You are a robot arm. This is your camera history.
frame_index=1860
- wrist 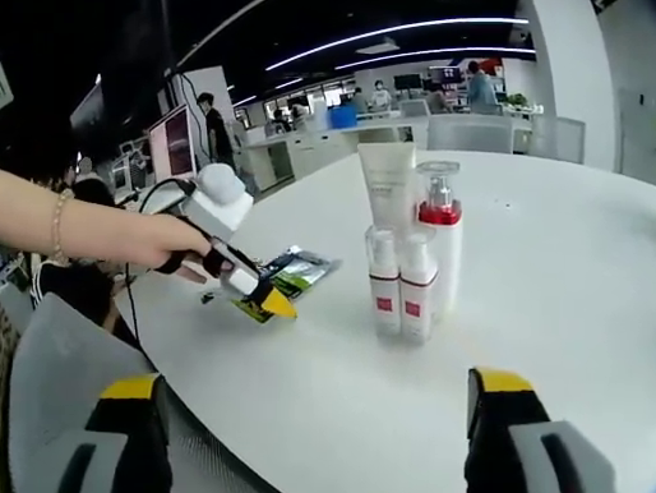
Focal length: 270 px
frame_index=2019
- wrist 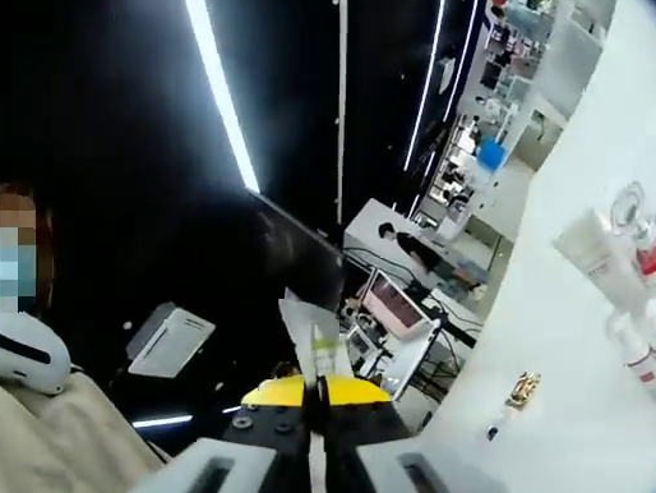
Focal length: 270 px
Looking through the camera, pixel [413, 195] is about 223.6 inches away.
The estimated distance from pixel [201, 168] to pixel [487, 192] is 109.4 inches.
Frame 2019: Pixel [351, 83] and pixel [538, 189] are 107.7 inches apart.
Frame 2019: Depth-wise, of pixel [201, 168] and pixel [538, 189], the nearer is pixel [538, 189].
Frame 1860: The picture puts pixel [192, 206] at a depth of 10.2 inches.
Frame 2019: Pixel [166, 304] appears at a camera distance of 89.2 inches.
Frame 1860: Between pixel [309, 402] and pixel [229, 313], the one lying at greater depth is pixel [229, 313].
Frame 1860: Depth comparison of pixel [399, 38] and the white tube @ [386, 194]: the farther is pixel [399, 38].
